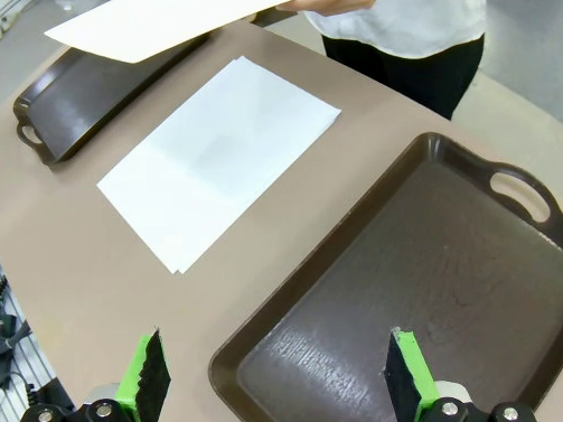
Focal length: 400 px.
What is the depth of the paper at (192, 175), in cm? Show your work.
True size ≈ 30.7 cm
Edge pixels: (136, 232), (287, 82)
Apparent size = √((287 - 136)² + (232 - 82)²) = 213 px
Depth = focal length · true size / apparent size = 400 · 30.7 / 213 = 57.7 cm
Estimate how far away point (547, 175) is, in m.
1.301
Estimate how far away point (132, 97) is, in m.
0.631
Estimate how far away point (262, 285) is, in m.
0.450
